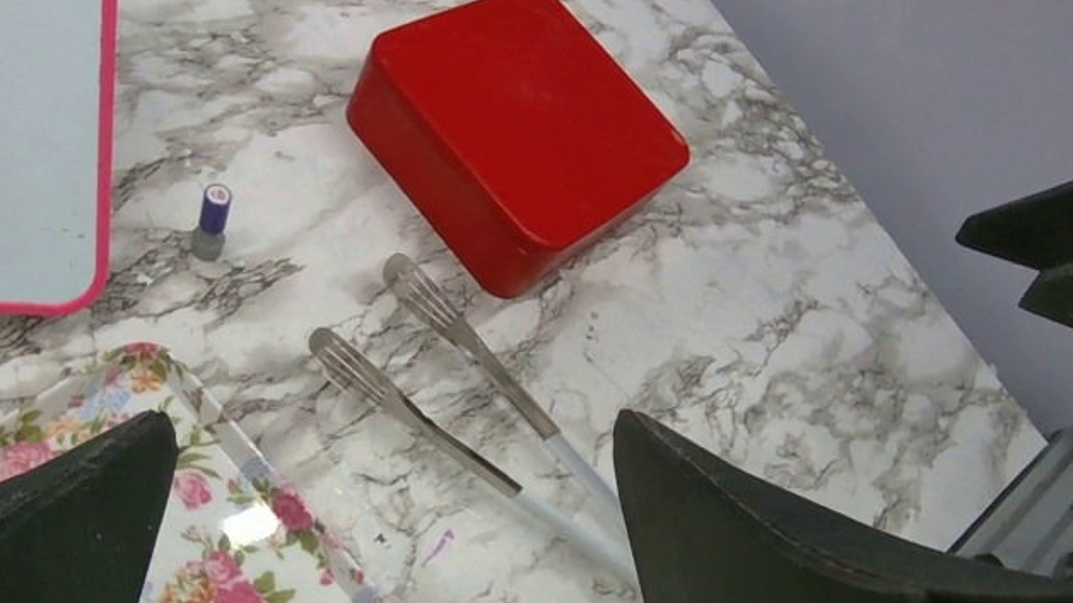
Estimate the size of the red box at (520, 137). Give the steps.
Real size ≈ 18.8 cm
Edge pixels: (423, 19), (601, 235)
Size in pixels = √((601 − 423)² + (235 − 19)²) = 280 px
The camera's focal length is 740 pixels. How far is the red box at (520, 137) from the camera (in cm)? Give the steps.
Distance from the camera = focal length × real size ÷ size in pixels = 740 × 18.8 ÷ 280 = 49.7 cm
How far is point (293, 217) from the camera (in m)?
0.469
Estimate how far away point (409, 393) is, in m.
0.445
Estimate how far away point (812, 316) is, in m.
0.608
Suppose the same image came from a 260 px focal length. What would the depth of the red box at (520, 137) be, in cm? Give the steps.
Distance from the camera = focal length × real size ÷ size in pixels = 260 × 18.8 ÷ 280 = 17.5 cm
